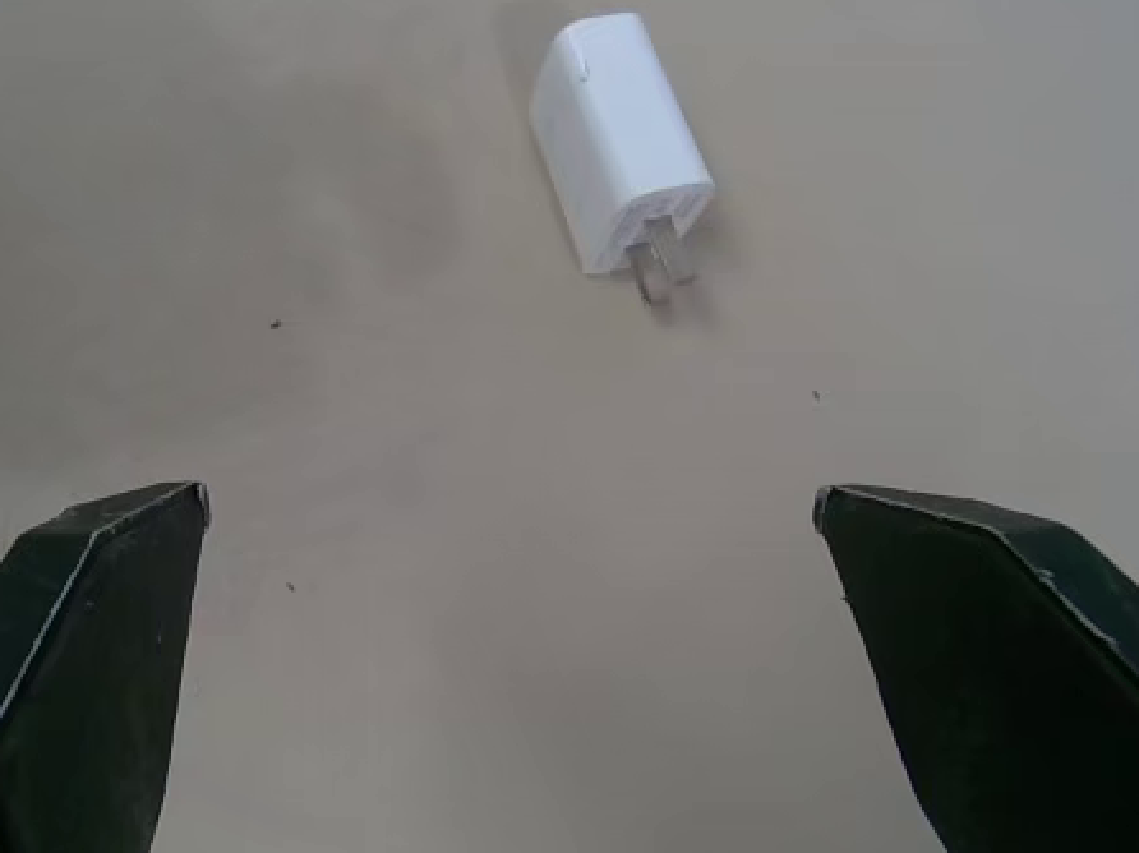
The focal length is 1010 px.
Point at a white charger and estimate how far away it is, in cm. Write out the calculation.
Location: (632, 180)
Edge pixels: (576, 24), (670, 289)
Size in the image = √((670 − 576)² + (289 − 24)²) = 281 px
Physical size ≈ 6.5 cm
Depth = focal length × physical size ÷ size in the image = 1010 × 6.5 ÷ 281 = 23.4 cm
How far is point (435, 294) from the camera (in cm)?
23.6
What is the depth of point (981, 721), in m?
0.076
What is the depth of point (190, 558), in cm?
10.0
